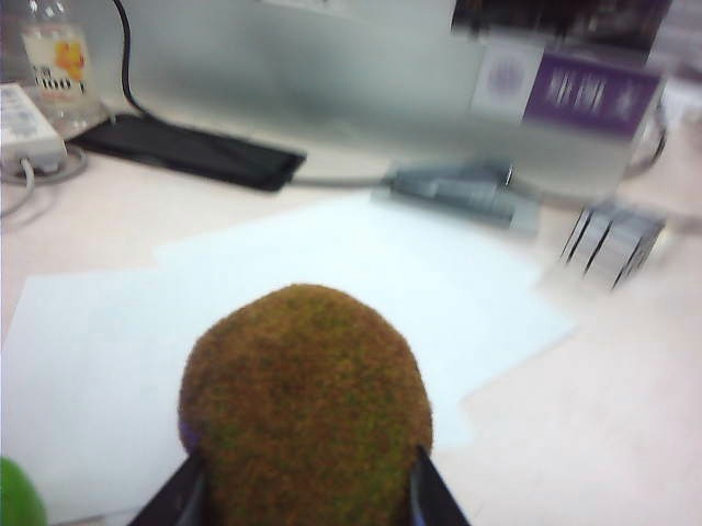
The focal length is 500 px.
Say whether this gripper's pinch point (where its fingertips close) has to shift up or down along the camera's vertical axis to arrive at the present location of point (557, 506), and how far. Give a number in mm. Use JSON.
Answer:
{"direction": "down", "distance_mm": 106}

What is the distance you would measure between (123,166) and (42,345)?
27.2cm

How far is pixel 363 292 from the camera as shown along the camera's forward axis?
429 mm

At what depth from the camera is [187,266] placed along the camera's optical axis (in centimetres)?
43.3

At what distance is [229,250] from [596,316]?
33.0cm

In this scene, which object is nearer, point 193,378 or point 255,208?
point 193,378

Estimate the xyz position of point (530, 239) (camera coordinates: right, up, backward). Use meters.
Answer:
(0.181, 0.023, -0.523)

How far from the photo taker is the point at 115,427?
1.003ft

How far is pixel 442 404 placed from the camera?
0.343 m

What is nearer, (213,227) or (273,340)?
(273,340)

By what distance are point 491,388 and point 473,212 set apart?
233 mm

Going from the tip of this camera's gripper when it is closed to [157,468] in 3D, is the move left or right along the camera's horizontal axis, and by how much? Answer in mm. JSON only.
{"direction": "left", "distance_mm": 106}

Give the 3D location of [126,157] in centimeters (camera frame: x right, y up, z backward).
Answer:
(-26.5, 12.0, -57.6)

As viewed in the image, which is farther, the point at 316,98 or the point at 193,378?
the point at 316,98

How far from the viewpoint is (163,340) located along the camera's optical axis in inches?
14.38

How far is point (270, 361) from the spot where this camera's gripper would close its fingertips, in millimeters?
20

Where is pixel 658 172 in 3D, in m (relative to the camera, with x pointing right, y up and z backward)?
(0.416, 0.123, -0.692)

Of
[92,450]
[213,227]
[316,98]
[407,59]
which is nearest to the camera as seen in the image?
[92,450]

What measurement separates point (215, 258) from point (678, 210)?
0.544 m

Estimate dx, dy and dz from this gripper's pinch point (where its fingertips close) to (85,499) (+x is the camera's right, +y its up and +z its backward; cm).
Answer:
(-13.8, -9.2, -17.5)

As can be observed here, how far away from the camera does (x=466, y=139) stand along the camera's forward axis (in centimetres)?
60.4

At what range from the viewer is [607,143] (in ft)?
1.839

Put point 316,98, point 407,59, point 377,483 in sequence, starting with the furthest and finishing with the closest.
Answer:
point 316,98 → point 407,59 → point 377,483

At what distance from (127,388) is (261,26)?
453 mm

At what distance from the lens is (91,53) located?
0.671 metres

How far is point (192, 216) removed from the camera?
19.56 inches

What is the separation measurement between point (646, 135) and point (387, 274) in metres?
0.578
